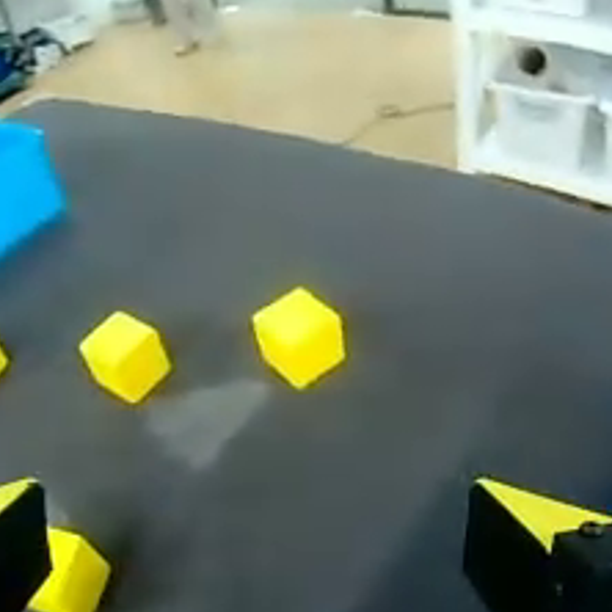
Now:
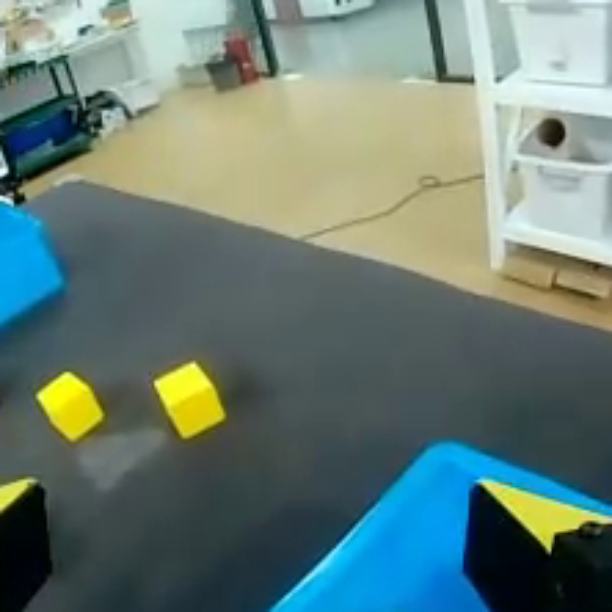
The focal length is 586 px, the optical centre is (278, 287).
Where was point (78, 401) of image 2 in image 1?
[140, 349]
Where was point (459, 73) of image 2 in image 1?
[409, 6]
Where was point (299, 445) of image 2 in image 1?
[448, 381]
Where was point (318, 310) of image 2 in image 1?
[408, 223]
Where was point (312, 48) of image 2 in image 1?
out of view
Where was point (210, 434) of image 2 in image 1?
[326, 377]
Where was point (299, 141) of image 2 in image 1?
[244, 74]
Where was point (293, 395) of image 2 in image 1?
[418, 322]
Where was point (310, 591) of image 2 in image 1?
out of view
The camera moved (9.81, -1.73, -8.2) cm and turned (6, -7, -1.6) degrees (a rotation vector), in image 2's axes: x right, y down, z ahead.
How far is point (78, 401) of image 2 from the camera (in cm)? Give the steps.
Same point in image 1: (140, 349)
Lens distortion: too large to triangulate
Estimated depth ≈ 37.3 cm
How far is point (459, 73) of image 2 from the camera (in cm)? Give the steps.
Same point in image 1: (409, 6)
Lens distortion: too large to triangulate
Estimated depth ≈ 320.6 cm
